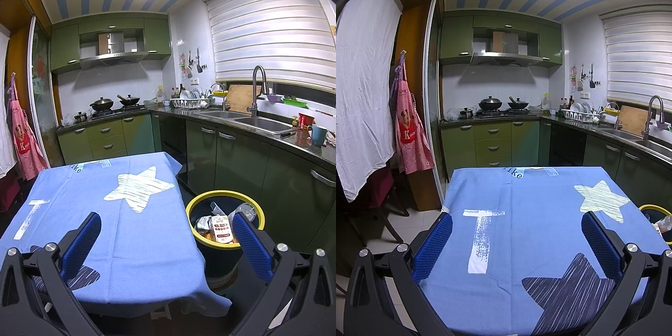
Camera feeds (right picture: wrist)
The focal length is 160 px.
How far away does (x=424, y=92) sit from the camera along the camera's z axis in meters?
1.091

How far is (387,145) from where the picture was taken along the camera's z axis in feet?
3.259

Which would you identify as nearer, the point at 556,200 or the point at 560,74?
the point at 556,200

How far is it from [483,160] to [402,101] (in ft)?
4.224

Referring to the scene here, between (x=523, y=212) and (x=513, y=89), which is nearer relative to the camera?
(x=523, y=212)

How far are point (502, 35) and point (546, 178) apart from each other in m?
2.188

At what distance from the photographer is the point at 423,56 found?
0.938 meters

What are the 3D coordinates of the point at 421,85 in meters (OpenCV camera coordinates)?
(-0.697, -0.689, 1.073)

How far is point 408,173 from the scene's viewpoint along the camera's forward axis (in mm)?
1223

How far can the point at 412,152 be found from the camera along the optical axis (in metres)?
1.193

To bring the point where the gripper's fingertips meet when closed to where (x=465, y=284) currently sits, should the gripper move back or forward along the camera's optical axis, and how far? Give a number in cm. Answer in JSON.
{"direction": "forward", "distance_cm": 10.4}

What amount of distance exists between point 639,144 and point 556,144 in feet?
3.274

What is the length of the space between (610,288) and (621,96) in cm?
188.3

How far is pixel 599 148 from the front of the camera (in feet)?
3.706

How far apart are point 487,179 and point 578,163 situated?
1159 mm

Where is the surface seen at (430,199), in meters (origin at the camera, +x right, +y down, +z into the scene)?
(-0.756, 0.323, 1.498)

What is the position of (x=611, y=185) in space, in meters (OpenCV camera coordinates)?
(0.427, 0.067, 0.526)

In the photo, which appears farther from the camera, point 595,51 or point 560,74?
point 560,74

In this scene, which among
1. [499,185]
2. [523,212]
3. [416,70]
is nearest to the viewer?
[523,212]

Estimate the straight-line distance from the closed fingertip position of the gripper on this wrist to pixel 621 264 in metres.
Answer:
0.093

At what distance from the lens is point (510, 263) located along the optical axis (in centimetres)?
28.1

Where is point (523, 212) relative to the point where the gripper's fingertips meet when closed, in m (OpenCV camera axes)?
(0.044, 0.088, 0.302)

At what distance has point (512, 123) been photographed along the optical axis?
198.2cm

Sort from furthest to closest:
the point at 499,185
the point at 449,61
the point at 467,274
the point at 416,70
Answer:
the point at 449,61 > the point at 416,70 > the point at 499,185 > the point at 467,274

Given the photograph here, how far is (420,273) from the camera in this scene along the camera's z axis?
0.063m

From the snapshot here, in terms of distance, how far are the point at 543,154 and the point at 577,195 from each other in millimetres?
1662

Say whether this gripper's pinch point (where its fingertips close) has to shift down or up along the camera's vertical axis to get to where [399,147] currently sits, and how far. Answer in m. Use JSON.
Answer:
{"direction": "up", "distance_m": 0.217}
